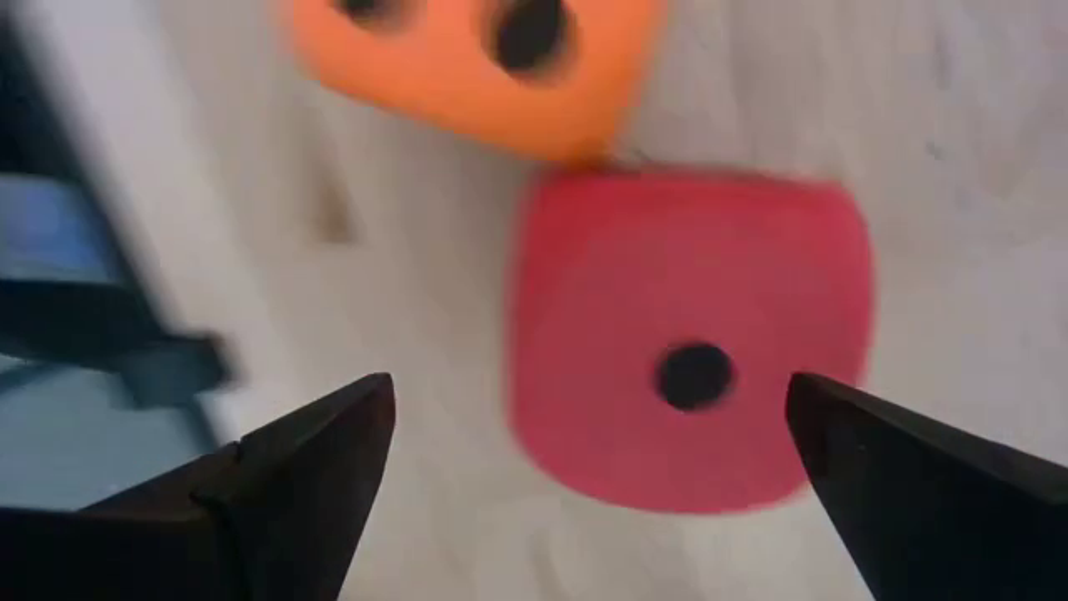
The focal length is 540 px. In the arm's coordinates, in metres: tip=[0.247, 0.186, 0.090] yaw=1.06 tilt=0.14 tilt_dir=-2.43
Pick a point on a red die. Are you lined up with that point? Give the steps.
Red die: at (688, 336)
Where the gripper would land: (593, 363)
Error right in the image ≈ 0.021 m
Error up in the image ≈ 0.007 m
Image right, in the arm's axes = (cos(yaw), sin(yaw)) = (cos(1.06), sin(1.06)) = (0.489, 0.872)
Image up, in the arm's axes = (-sin(yaw), cos(yaw)) = (-0.872, 0.489)
Move = error right × image right + error up × image up = 0.021 × (0.489, 0.872) + 0.007 × (-0.872, 0.489) = (0.004, 0.022) m
New position = tip + move = (0.247, 0.186) + (0.004, 0.022) = (0.251, 0.208) m
Distance to move = √(0.004² + 0.022²) = 0.022 m
Lined up (within 0.02 m)? 0.022 ≥ 0.02, so no
